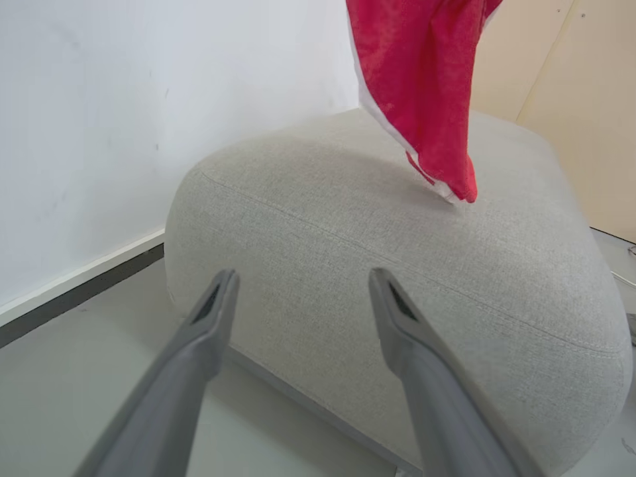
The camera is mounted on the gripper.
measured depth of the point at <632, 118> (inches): 44
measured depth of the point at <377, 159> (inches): 18
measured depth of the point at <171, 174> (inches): 26
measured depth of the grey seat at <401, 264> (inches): 13
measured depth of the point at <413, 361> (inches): 3
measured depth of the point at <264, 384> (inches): 20
